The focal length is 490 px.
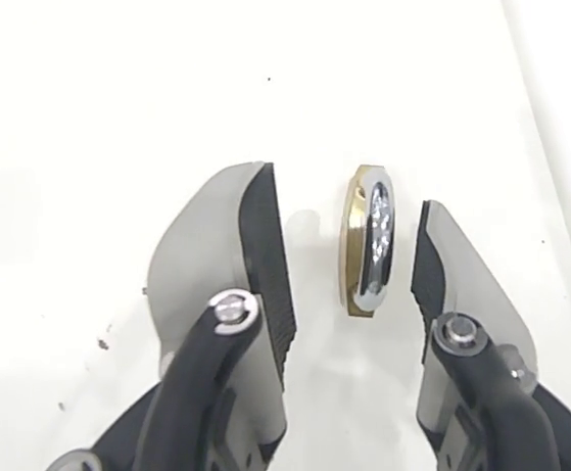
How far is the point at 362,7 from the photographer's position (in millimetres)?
173

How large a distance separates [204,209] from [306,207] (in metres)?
0.078

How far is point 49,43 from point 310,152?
10.3cm

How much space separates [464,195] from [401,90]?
0.044m

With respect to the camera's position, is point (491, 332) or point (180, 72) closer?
point (491, 332)

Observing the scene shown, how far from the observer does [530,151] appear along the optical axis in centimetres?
16.5

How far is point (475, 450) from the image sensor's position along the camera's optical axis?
0.258 feet

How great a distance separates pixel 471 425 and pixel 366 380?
0.090 metres

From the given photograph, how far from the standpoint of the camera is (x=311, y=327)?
0.171 m

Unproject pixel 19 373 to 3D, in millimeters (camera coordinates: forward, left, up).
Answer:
(181, 91, -47)

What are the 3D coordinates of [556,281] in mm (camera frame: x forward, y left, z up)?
(163, -96, -17)

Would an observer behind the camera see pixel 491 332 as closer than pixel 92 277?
Yes

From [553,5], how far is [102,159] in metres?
0.174

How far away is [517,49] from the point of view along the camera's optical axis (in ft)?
0.546

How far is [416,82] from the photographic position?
17.0 cm

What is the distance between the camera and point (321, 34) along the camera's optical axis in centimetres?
17.4

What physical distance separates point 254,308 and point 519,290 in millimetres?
118

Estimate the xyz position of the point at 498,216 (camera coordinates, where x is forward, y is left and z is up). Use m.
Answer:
(0.165, -0.076, 0.007)

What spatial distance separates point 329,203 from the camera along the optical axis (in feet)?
0.565

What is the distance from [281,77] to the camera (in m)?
0.175
